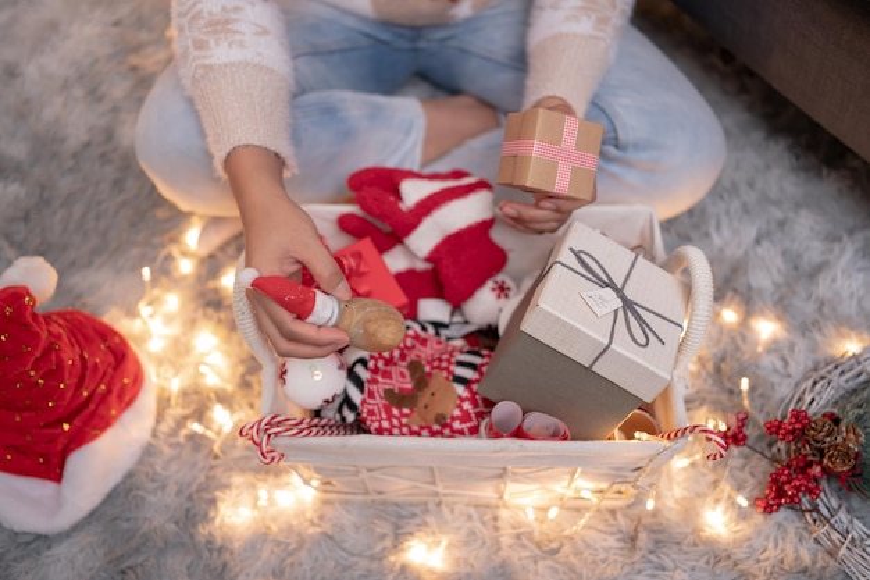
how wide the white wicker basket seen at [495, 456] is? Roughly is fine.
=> 40 centimeters.
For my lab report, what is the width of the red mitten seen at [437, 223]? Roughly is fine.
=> 9 centimeters.
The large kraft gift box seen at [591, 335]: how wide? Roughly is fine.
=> 16 centimeters.
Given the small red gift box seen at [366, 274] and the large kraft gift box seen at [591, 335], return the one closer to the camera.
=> The large kraft gift box.
